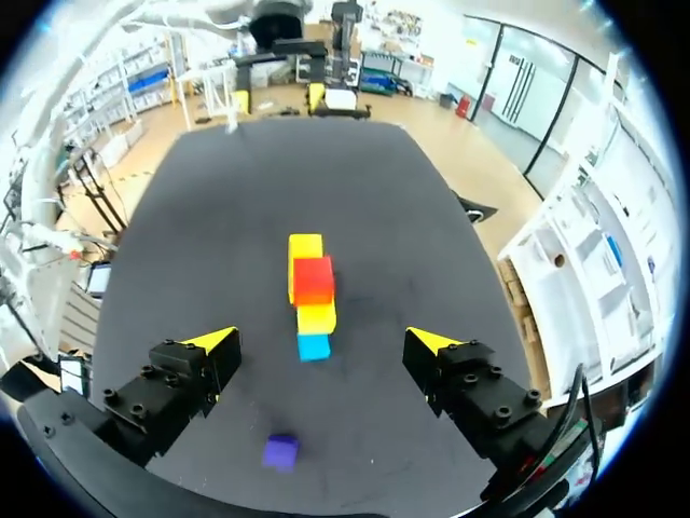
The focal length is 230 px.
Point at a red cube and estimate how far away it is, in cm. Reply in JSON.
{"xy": [313, 277], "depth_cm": 16.1}
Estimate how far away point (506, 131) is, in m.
2.502
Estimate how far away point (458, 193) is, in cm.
177.9
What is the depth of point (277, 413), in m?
0.194
